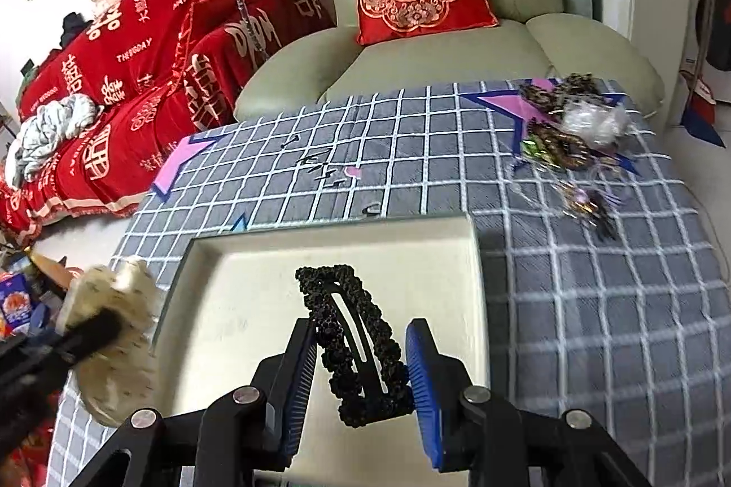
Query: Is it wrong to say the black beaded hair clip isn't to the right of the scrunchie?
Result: yes
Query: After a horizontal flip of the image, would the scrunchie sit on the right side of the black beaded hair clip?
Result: yes
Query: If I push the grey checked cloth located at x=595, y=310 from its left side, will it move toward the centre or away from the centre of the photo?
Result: away from the centre
